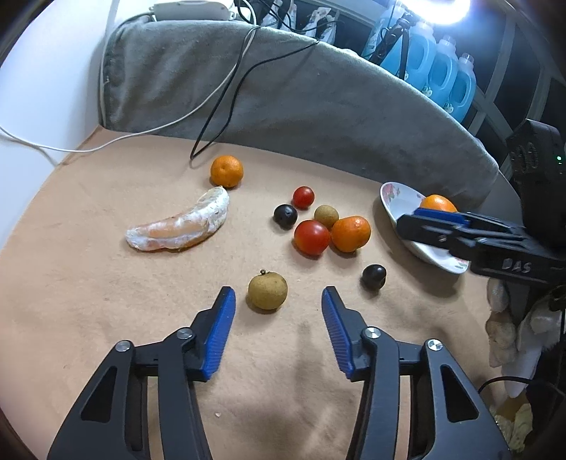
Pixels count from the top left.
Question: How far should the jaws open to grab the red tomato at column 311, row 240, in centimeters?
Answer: 3.2 centimeters

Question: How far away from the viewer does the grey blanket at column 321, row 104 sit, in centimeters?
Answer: 26.3 centimeters

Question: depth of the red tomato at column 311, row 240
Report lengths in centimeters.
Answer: 18.5 centimeters

